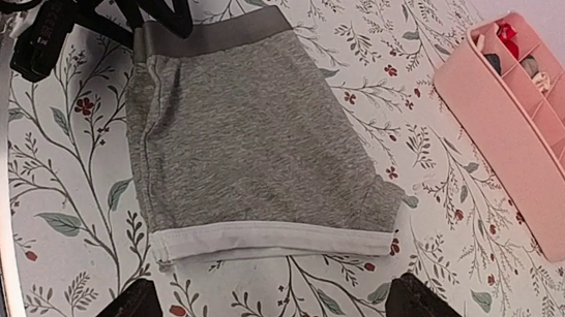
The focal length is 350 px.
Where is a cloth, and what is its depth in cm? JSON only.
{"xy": [250, 160], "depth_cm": 26.2}
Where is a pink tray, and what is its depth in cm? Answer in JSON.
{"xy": [538, 138], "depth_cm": 28.3}
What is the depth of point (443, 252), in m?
0.276
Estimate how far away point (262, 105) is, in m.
0.288
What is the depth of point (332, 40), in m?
0.375
